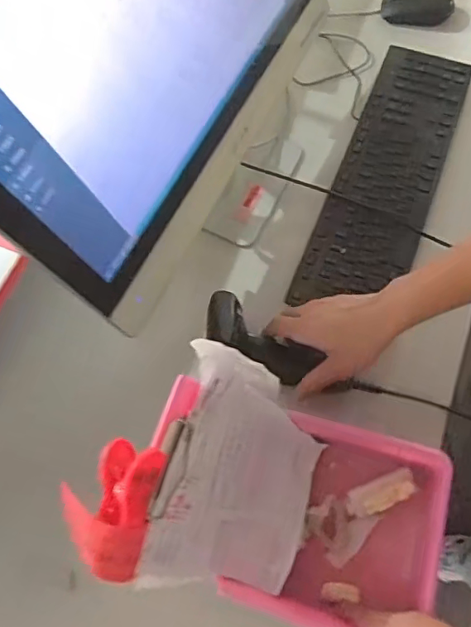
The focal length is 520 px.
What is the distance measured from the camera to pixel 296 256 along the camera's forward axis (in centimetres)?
68.4

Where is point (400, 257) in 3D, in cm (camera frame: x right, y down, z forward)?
(19.9, -6.9, 61.7)

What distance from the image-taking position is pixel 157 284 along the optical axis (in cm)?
66.3

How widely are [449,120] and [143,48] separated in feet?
1.488

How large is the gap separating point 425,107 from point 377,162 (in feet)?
0.405

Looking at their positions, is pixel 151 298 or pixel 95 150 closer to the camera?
pixel 95 150

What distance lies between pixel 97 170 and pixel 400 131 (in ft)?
1.432

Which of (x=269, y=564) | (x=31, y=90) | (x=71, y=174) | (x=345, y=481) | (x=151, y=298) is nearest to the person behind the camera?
(x=31, y=90)

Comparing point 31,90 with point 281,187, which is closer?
point 31,90

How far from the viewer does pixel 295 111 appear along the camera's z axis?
73.7cm

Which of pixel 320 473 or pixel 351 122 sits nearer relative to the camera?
pixel 320 473

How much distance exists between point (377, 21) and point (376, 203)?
1.187 feet

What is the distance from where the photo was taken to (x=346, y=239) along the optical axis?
632mm

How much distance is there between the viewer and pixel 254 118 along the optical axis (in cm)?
70.3

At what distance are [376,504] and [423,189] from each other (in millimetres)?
387

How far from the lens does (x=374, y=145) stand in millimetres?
680

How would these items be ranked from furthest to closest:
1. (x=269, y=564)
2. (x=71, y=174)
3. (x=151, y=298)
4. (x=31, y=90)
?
(x=151, y=298) → (x=269, y=564) → (x=71, y=174) → (x=31, y=90)

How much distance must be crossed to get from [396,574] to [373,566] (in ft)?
0.073

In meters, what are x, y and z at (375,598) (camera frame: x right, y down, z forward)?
(0.132, 0.262, 0.505)

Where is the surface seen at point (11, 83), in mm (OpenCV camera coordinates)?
(-158, -165, 366)

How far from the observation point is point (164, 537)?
0.371 meters

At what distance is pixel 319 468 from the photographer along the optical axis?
536 mm

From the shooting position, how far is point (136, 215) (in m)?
0.502
